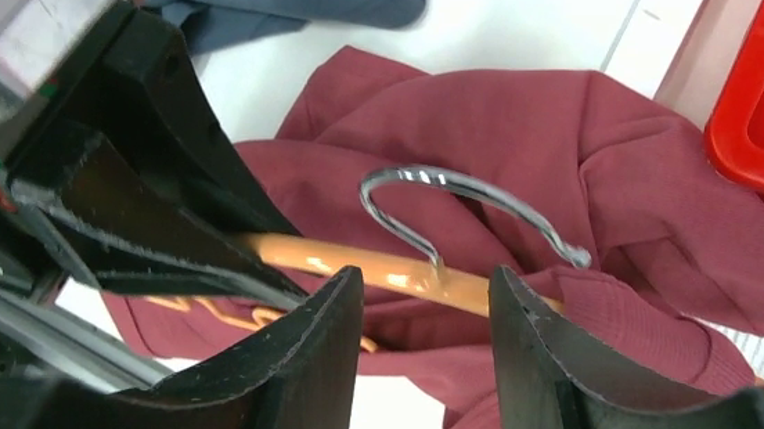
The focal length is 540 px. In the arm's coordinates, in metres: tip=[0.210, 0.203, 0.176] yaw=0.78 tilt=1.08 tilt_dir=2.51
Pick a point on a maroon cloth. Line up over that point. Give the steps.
Maroon cloth: at (685, 245)
Going straight down, the gripper lands at: (453, 283)
Error right in the picture: about 0.087 m
Error up in the picture: about 0.020 m
Picture right, in the arm's axes = (cos(yaw), sin(yaw)) = (cos(0.78), sin(0.78)) = (0.711, 0.703)
Picture up, in the arm's axes = (-sin(yaw), cos(yaw)) = (-0.703, 0.711)
Move = error right * picture right + error up * picture up = 0.087 * (0.711, 0.703) + 0.020 * (-0.703, 0.711) = (0.048, 0.075) m
Goal = tip + move = (0.210, 0.203) + (0.048, 0.075) = (0.258, 0.278) m
Distance to move = sqrt(0.048^2 + 0.075^2) = 0.089 m
Already lined up (within 0.02 m)? 0.089 >= 0.02, so no
